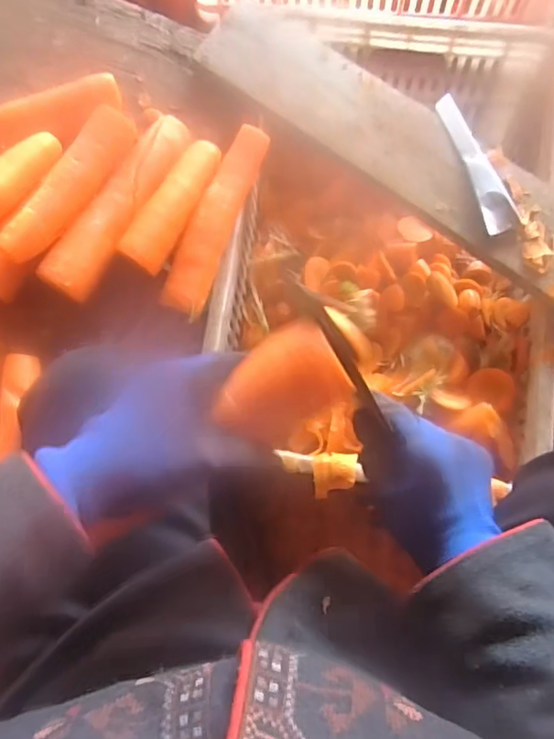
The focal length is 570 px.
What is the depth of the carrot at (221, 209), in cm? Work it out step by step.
Endpoints: (253, 126), (176, 310)
True size ≈ 20.4 cm
Size in pixels = sqrt((253 - 176)^2 + (310 - 126)^2) = 199 px
Depth = focal length * true size / size in pixels = 570 * 20.4 / 199 = 58.4 cm
